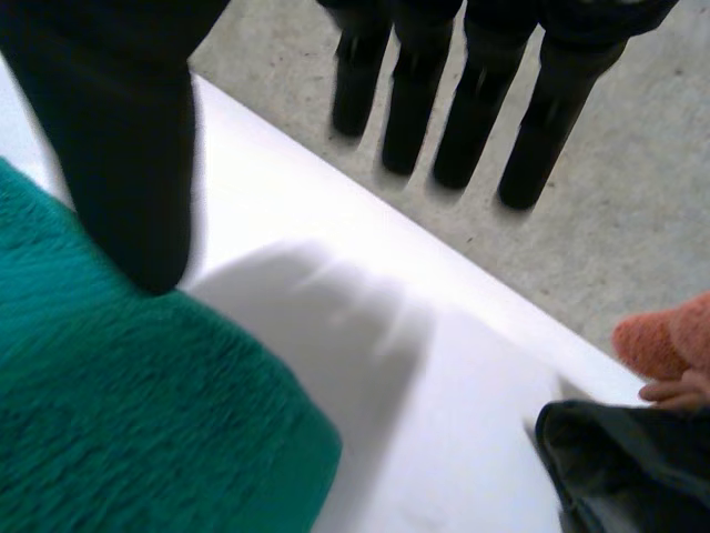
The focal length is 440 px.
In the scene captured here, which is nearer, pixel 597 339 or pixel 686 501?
pixel 686 501

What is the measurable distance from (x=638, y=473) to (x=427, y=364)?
0.086 metres

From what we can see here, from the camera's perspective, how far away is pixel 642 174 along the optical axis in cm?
41.3

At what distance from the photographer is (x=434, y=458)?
147mm

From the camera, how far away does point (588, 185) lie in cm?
42.8

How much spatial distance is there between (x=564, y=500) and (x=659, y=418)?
0.049 m

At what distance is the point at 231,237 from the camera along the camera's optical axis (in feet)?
0.642

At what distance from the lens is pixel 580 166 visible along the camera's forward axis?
0.426 metres

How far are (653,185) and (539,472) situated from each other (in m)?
0.355

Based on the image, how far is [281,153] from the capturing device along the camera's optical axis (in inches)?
15.51

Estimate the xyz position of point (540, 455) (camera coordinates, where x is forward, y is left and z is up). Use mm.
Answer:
(186, -81, -83)

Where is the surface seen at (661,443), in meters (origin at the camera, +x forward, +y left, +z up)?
(0.148, -0.106, -0.062)

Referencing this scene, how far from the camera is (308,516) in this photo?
0.101m

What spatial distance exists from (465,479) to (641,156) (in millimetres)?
394

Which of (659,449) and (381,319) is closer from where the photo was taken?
(659,449)

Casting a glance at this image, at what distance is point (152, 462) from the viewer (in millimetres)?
89

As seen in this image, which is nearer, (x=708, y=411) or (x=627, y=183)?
(x=708, y=411)
